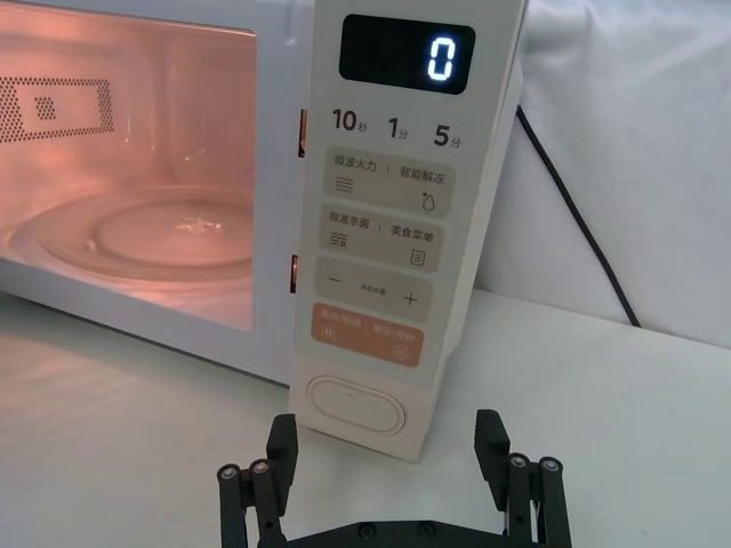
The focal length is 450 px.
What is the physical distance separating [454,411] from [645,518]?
124mm

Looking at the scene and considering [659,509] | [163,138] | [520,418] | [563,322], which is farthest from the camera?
[163,138]

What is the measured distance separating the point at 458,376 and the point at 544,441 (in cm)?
7.9

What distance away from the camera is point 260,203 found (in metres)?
0.223

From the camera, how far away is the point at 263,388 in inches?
12.35

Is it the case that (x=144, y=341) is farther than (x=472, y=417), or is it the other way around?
(x=144, y=341)

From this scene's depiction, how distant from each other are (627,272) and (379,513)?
1.182 feet

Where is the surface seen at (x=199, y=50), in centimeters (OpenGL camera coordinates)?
(-19.1, 26.2, -51.7)

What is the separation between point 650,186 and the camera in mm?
412

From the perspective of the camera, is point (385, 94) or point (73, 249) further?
point (73, 249)

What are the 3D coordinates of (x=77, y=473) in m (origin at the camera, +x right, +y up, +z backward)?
(-0.153, -0.105, -0.237)

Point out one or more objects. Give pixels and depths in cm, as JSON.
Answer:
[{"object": "control panel", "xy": [400, 228], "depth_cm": 20.1}, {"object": "button", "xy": [355, 404], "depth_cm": 24.8}, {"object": "black display", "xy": [406, 54], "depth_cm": 17.4}]

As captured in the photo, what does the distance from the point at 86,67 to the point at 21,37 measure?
6.9 centimetres

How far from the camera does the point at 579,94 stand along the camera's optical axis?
15.93 inches

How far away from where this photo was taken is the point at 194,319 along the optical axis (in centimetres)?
30.1

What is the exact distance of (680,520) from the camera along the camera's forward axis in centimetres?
25.6

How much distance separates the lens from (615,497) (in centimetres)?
26.6

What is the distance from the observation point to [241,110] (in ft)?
1.731
